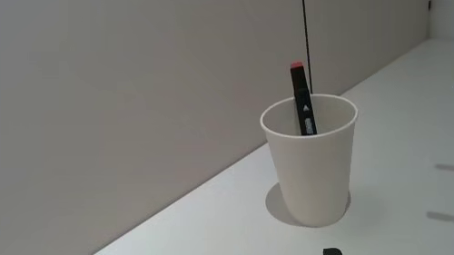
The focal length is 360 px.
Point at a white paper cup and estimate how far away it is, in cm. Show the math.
Position in the image: (312, 162)
Endpoints: (273, 160), (350, 160)
Apparent size = 350 − 273 = 77 px
Actual size ≈ 7.0 cm
Depth = focal length × actual size / apparent size = 360 × 7.0 / 77 = 32.7 cm
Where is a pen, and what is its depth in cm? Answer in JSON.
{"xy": [307, 122], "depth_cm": 34.9}
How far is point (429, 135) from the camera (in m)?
0.466
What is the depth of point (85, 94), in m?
0.335
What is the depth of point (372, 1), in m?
0.614
